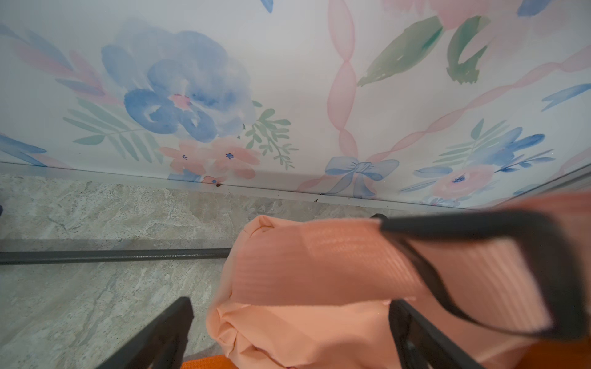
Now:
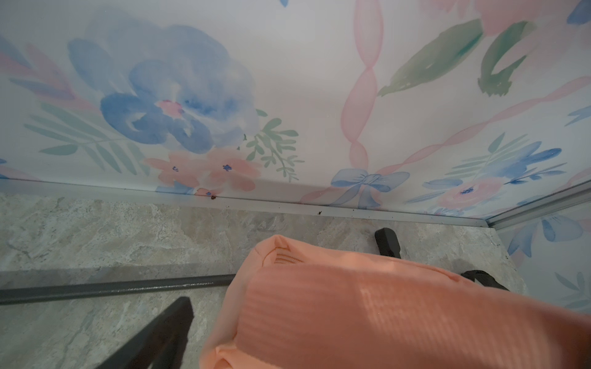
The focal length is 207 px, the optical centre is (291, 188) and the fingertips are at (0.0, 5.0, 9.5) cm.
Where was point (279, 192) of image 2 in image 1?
[278, 181]
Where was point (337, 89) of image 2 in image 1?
[321, 81]
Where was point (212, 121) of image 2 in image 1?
[215, 112]
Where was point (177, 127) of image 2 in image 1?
[186, 118]
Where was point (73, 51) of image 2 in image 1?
[105, 55]
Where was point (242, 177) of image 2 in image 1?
[243, 165]
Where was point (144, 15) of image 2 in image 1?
[160, 24]
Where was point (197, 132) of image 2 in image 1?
[203, 122]
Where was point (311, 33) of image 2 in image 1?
[293, 33]
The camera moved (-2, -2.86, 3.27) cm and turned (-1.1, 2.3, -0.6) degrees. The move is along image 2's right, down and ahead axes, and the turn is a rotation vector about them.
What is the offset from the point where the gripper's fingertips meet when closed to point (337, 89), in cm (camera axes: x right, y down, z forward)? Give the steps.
Match in image 1: (321, 81)
Lens distortion: small
Without the rotation = (321, 81) rotated by (1.1, -2.3, 0.6) degrees = (314, 77)
Parallax in x = 314 - 337 = -23 px
Pixels from centre = 314 - 291 = 23 px
Depth = (focal length × move right - pixels from centre × move ahead) / parallax = (207 × (-2) - 23 × 3.27) / (-23) = (-414 - 75.21) / (-23) = -489.21 / (-23) = 21.3 cm
Right of the camera ≈ 4.8 cm
Down from the camera ≈ -9.6 cm
Offset = (right, down, depth) - fingertips = (4.8, -9.6, 21.3) - (0.0, 5.0, 9.5) = (4.8, -14.6, 11.8) cm
If I closed now, would that point be between the fingertips? no
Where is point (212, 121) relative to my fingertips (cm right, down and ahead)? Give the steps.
Match in image 1: (215, 112)
Lens distortion: small, but non-square pixels can throw off triangulation
Depth by eye ≈ 22.5 cm
Right of the camera ≈ -8.6 cm
Down from the camera ≈ -6.8 cm
Offset = (right, down, depth) - fingertips = (-8.6, -6.8, 22.5) - (0.0, 5.0, 9.5) = (-8.6, -11.8, 13.0) cm
If I closed now, would that point be between the fingertips? no
